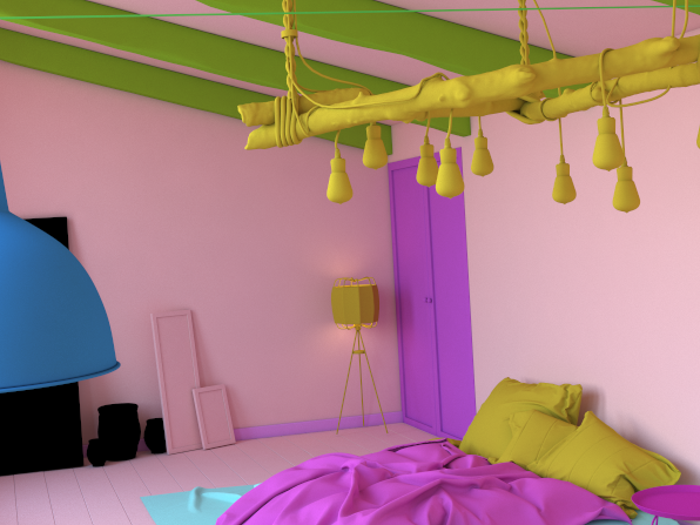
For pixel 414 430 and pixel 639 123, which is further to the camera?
pixel 414 430

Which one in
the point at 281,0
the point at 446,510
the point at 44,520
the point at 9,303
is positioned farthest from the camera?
the point at 44,520

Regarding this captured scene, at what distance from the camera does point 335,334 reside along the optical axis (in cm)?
1020

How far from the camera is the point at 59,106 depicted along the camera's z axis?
9308 mm

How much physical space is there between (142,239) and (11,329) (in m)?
8.00

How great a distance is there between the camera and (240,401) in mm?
9897

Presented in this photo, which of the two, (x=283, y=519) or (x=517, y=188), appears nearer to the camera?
(x=283, y=519)

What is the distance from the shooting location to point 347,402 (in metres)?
10.2

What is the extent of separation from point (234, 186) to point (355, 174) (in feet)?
4.02

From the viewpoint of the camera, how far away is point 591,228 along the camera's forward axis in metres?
7.02

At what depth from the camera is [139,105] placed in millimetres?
9544

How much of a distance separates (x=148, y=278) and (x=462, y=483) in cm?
454

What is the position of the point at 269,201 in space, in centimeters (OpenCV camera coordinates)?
(-77, -59, 997)

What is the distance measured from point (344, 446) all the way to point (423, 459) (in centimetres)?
240

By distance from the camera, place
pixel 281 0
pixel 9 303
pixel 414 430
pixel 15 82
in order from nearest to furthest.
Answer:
pixel 9 303, pixel 281 0, pixel 15 82, pixel 414 430

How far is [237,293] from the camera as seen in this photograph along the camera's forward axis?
988 cm

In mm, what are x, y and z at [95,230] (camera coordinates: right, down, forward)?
(-2335, -290, 9430)

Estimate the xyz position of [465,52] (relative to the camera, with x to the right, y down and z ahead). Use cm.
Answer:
(72, -132, 657)

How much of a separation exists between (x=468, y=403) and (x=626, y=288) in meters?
2.66

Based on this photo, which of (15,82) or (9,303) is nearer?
(9,303)

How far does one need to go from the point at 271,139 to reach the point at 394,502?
243 cm

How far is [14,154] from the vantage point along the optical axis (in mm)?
9179

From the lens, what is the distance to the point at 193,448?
9501 millimetres
